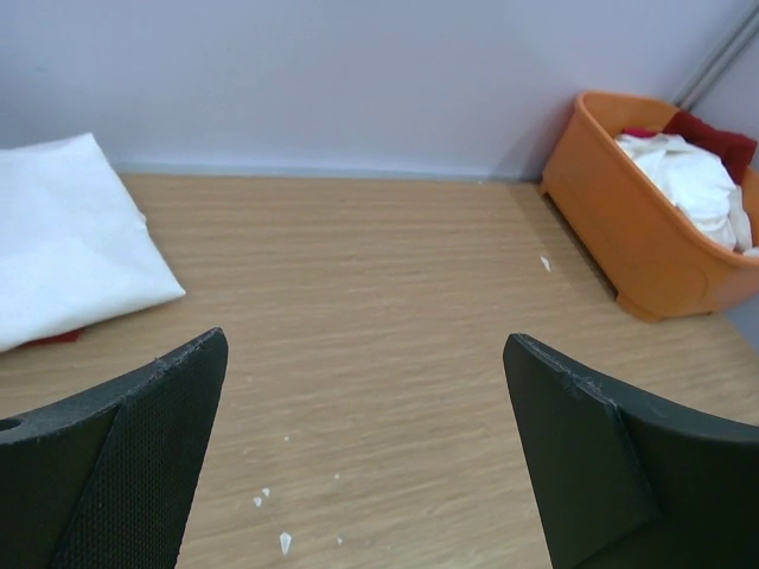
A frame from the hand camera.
What's the along-axis gap between the gripper tips and the white cloth at (83,263)? (Unit: centimetres) No need to be exact. 22 centimeters
In which direction and by how much should the end effector translate sideways to align with the white cloth at (83,263)? (Unit: centimetres) No need to be exact. 27 centimeters left
